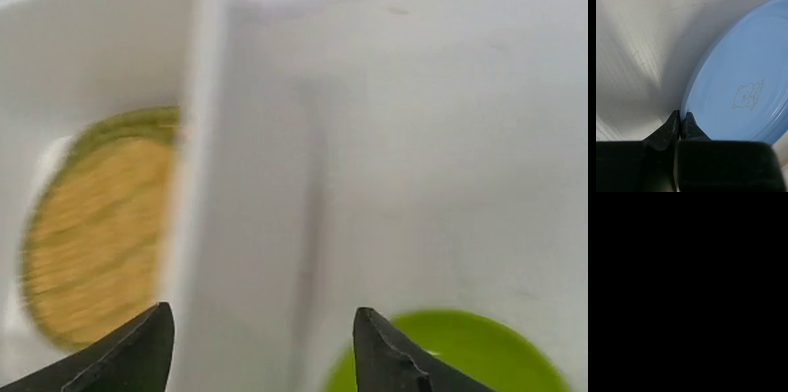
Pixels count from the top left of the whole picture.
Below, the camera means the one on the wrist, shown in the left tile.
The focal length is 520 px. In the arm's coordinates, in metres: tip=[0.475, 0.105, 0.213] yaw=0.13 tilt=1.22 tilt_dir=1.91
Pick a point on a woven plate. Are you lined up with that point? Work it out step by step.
Woven plate: pixel (98, 254)
Going straight down, the gripper lands at: (429, 367)
Gap right in the image ≈ -0.230 m
Gap up in the image ≈ 0.088 m
Image right, in the arm's axes = (cos(yaw), sin(yaw)) = (cos(0.13), sin(0.13)) = (0.992, 0.130)
Image up, in the arm's axes = (-sin(yaw), cos(yaw)) = (-0.130, 0.992)
Move = gap right · image right + gap up · image up = -0.230 · (0.992, 0.130) + 0.088 · (-0.130, 0.992) = (-0.240, 0.057) m
New position = tip + move = (0.475, 0.105) + (-0.240, 0.057) = (0.235, 0.162) m
Distance to move = √((-0.240)² + 0.057²) = 0.247 m
Lined up (within 0.02 m)? 0.247 ≥ 0.02, so no
